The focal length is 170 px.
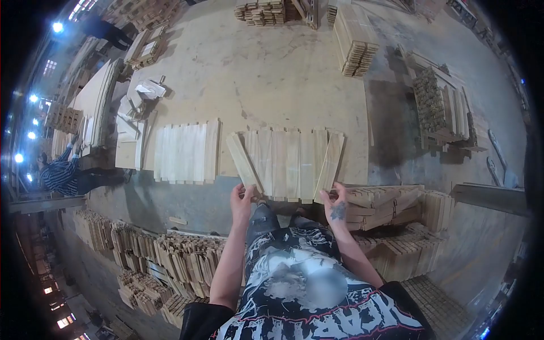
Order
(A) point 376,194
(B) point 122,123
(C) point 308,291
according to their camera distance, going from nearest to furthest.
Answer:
1. (C) point 308,291
2. (B) point 122,123
3. (A) point 376,194

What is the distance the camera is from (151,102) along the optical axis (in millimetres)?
655

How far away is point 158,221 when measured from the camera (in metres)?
1.58

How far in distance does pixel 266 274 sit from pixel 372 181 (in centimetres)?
130.6

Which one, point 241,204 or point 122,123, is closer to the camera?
point 241,204

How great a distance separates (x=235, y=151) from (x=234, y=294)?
442 mm

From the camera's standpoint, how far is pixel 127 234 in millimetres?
1438

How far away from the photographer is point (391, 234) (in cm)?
106.1

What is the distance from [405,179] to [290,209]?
1.12 m

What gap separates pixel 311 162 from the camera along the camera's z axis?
54.9 cm

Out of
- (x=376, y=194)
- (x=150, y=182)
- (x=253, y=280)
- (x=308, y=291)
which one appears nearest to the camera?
(x=308, y=291)

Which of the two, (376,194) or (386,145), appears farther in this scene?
(386,145)

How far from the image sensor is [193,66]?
0.62 metres

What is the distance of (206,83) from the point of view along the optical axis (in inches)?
24.14

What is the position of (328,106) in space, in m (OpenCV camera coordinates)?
(0.201, -0.233, 0.554)

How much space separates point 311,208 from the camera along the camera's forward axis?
1.34 m

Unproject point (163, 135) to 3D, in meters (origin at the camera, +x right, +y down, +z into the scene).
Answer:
(-0.469, -0.166, 0.641)

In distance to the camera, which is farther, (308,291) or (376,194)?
(376,194)

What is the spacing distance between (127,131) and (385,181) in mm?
1863

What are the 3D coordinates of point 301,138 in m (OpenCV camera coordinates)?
(0.099, -0.114, 0.559)

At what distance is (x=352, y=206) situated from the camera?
1.04 meters

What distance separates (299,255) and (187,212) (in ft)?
4.86

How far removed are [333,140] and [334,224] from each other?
263mm
